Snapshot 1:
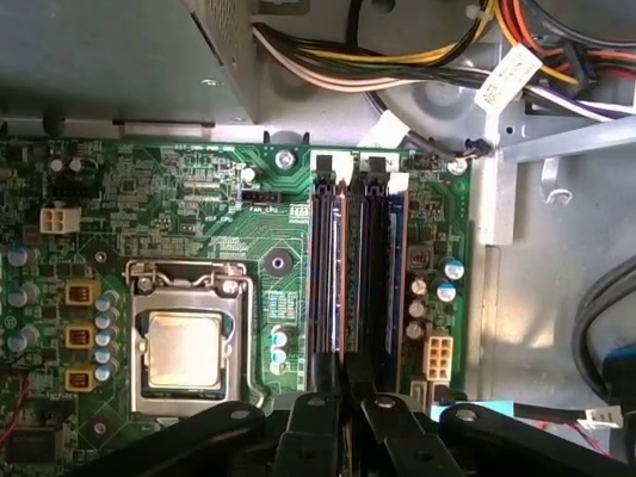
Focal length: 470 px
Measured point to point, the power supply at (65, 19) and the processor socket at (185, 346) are 5.6 inches apart.
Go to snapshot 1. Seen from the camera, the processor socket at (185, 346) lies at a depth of 7.7 inches.
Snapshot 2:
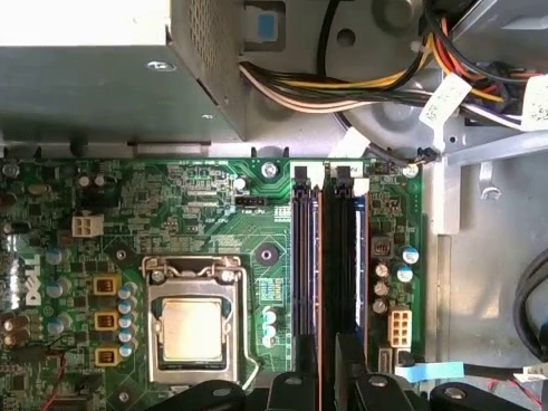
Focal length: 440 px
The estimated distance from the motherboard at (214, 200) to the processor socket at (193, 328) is 2.6 inches.
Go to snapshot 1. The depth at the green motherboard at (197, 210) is 7.7 inches.
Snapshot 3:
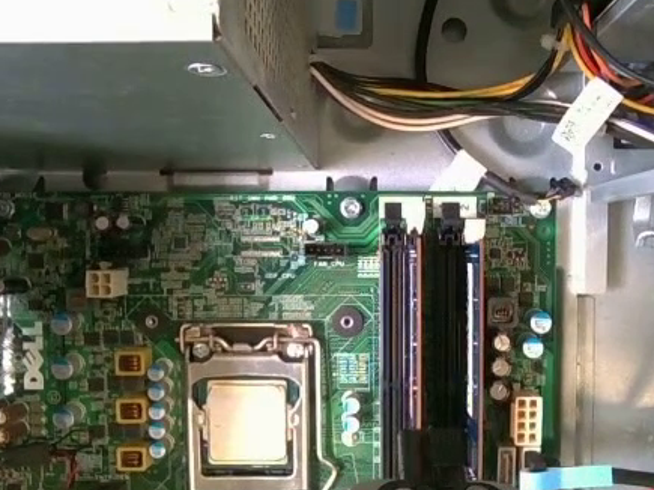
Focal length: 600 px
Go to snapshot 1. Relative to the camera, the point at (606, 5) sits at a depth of 6.3 inches.
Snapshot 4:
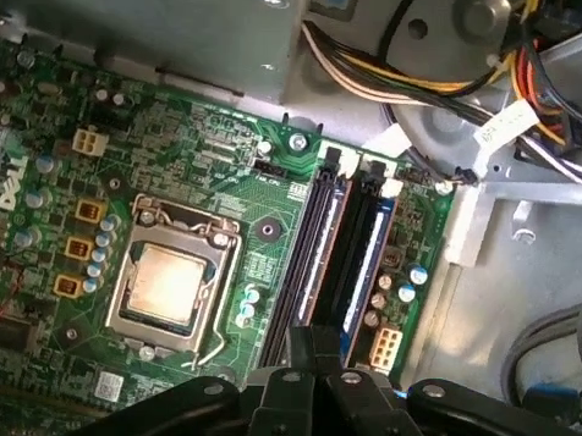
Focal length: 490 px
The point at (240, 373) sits 9.2 inches from the camera.
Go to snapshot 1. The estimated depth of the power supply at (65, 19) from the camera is 3.2 inches.
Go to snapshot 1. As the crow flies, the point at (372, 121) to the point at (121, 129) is 4.2 inches.
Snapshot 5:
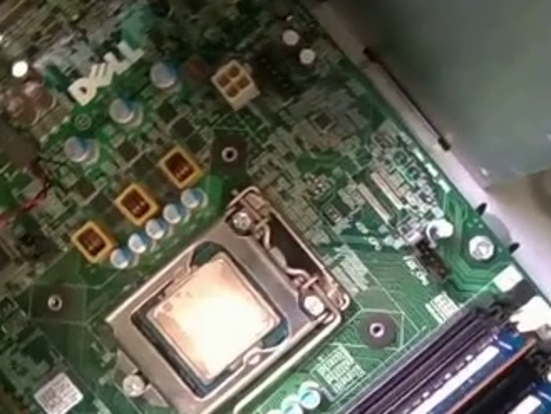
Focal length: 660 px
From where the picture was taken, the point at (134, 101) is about 8.6 inches away.
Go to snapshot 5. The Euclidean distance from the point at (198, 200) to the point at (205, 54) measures 1.9 inches.
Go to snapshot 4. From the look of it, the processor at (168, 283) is 8.7 inches from the camera.
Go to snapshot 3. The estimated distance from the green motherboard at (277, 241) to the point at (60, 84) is 4.9 inches.
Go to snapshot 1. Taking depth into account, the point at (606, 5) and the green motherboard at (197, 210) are 6.6 inches apart.
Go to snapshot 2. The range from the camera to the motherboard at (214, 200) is 9.0 inches.
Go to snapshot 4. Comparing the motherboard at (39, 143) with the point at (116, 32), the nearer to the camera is the point at (116, 32).
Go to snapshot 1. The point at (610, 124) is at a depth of 5.2 inches.
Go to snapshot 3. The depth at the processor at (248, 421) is 8.8 inches.
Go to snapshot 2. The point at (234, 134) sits 8.2 inches from the camera.
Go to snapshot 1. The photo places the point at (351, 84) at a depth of 7.6 inches.
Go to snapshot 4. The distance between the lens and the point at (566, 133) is 8.4 inches.
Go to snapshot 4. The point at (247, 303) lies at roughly 9.0 inches from the camera.
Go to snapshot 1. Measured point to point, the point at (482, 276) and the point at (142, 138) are 6.3 inches apart.
